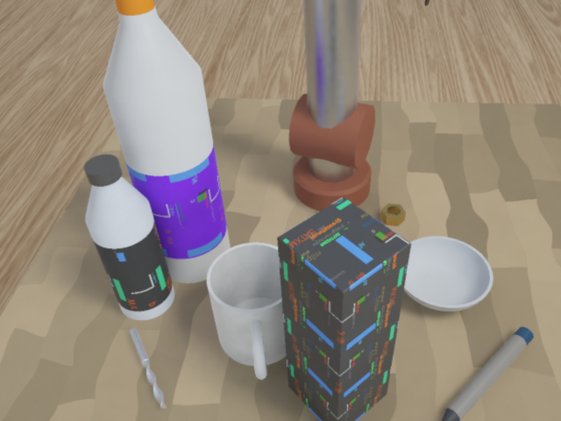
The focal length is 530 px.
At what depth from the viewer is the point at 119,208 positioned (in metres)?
0.48

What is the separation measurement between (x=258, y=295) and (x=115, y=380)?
16.5cm

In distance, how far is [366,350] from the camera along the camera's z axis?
1.326 ft

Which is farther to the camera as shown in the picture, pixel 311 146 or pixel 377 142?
pixel 377 142

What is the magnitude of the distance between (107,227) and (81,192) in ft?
0.93

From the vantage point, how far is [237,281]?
1.811 feet

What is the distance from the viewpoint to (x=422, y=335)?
538 mm

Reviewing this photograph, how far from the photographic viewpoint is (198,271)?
1.946 ft

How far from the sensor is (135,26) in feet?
1.42

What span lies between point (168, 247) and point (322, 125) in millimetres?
220

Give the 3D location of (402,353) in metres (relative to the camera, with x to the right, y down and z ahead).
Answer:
(0.120, 0.140, 0.524)

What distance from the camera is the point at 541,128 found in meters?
0.79

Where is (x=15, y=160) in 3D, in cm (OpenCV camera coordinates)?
(-94.8, -18.0, 190.9)

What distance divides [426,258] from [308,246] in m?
0.28

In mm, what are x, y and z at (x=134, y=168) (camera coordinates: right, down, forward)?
(-138, -39, 506)

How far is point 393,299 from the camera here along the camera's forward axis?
1.269 feet

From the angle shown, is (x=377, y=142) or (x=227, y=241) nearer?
(x=227, y=241)

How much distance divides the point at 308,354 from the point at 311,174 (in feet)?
1.00

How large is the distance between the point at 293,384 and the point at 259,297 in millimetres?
115

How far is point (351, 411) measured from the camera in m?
0.45
